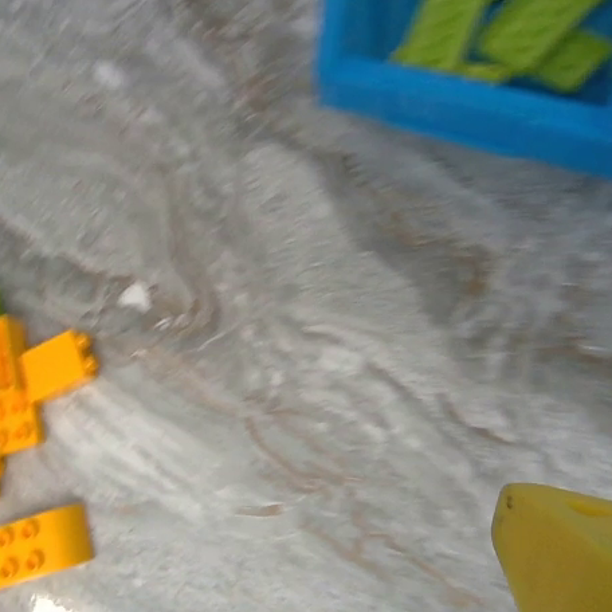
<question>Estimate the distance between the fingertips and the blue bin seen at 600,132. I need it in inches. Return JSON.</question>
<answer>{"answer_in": 10}</answer>
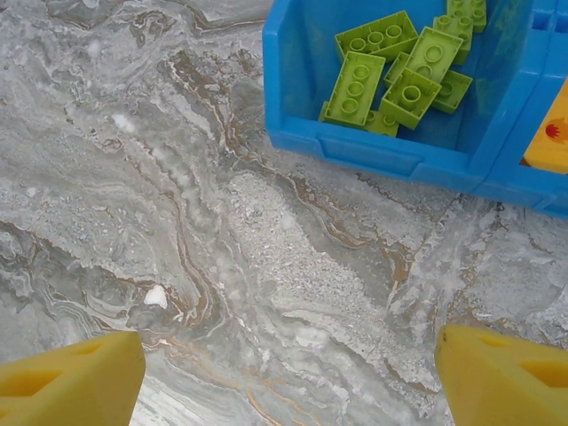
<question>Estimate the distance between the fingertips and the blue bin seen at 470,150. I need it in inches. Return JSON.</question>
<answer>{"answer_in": 8}</answer>
